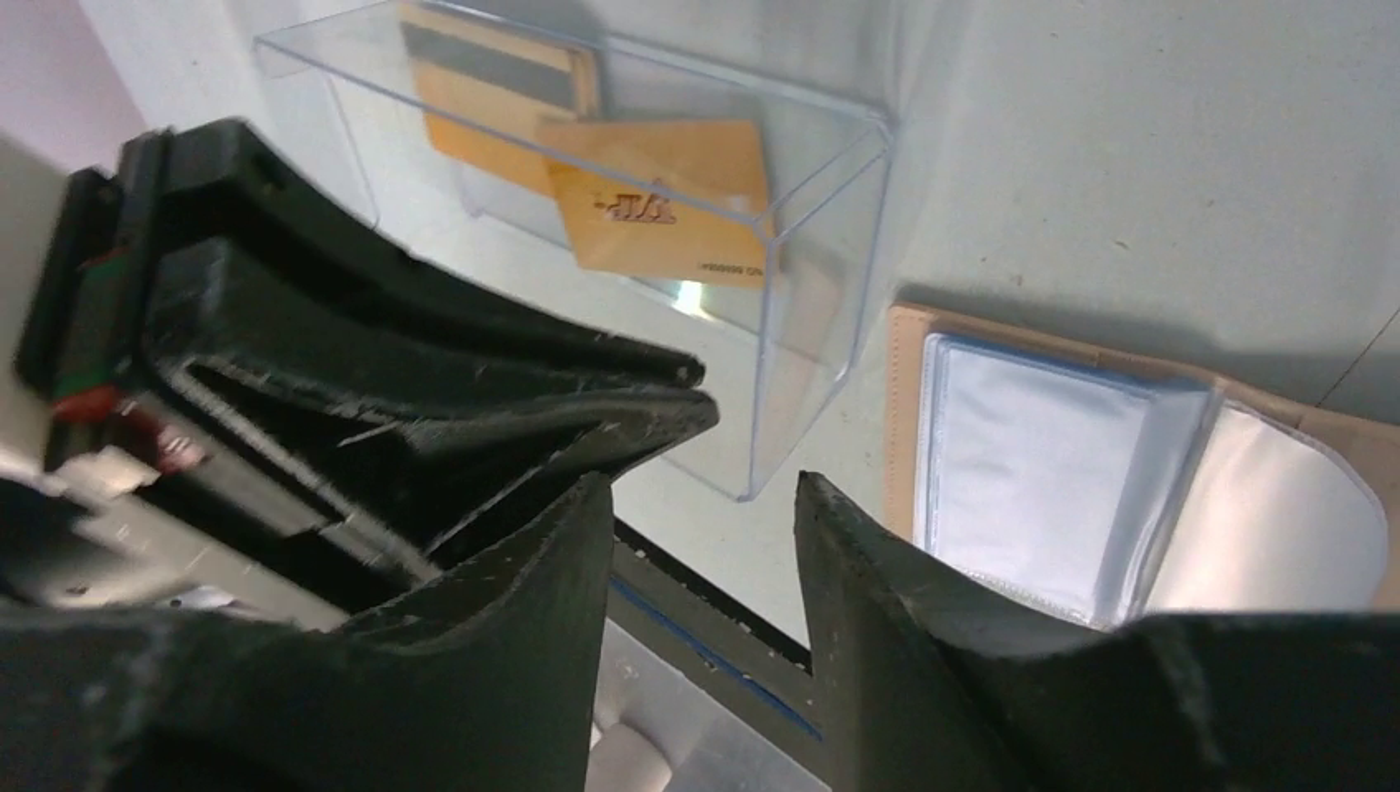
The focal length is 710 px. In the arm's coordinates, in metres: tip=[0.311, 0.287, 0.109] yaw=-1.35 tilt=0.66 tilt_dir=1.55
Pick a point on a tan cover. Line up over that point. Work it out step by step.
Tan cover: pixel (1362, 438)
Spot straight below the gripper: (903, 281)
Offset right in the image ≈ 0.109 m
Offset up in the image ≈ 0.002 m
Image right, in the arm's axes = (cos(yaw), sin(yaw)) = (cos(-1.35), sin(-1.35)) = (0.219, -0.976)
Image up, in the arm's axes = (-sin(yaw), cos(yaw)) = (0.976, 0.219)
Move = offset right × image right + offset up × image up = 0.109 × (0.219, -0.976) + 0.002 × (0.976, 0.219) = (0.026, -0.106) m
New position = tip + move = (0.311, 0.287) + (0.026, -0.106) = (0.337, 0.181) m
Length of the move = √(0.026² + (-0.106)²) = 0.109 m
Lined up before moving (within 0.02 m)? 0.109 ≥ 0.02, so no
